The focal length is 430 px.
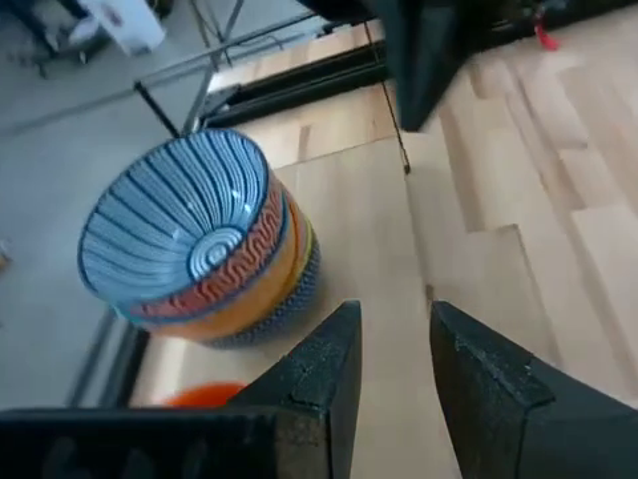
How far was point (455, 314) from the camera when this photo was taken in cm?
9.4

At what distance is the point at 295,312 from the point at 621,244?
0.25 m

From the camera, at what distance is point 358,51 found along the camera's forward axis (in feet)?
1.99

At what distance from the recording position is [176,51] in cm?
335.1

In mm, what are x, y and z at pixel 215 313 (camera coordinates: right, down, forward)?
(-55, 40, 237)

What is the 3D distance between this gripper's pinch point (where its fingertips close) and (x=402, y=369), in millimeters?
185

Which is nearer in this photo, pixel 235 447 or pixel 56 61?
pixel 235 447

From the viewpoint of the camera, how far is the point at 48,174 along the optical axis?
2.82 meters

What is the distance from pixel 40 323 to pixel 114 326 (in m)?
0.44

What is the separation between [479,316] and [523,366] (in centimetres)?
27.3

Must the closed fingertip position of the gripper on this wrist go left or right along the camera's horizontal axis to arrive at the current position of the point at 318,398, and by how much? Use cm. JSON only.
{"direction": "left", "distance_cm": 2.0}

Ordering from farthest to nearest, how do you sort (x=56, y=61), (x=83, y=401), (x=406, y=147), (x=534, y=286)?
1. (x=56, y=61)
2. (x=83, y=401)
3. (x=406, y=147)
4. (x=534, y=286)

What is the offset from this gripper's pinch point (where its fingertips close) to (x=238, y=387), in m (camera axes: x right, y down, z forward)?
(-0.065, 0.063, 0.138)

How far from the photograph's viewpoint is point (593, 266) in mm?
309

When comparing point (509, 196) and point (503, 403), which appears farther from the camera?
point (509, 196)

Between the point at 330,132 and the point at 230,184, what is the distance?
0.27 meters

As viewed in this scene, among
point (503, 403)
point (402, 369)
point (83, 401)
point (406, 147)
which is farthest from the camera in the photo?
point (83, 401)

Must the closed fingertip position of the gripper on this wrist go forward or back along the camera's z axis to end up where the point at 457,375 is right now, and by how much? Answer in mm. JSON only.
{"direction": "back", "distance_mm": 27}

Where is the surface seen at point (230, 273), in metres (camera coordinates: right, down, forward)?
(-0.045, 0.017, 0.226)

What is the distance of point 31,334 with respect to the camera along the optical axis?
1.92 meters

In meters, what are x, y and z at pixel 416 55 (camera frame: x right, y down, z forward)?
(0.048, -0.090, 0.208)

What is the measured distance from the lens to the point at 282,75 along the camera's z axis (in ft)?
2.11

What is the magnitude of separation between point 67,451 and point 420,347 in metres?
0.27

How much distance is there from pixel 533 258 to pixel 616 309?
6.9cm

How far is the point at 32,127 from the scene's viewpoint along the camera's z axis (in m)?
3.41

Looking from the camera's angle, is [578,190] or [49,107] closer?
[578,190]

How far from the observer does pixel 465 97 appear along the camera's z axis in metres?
0.48
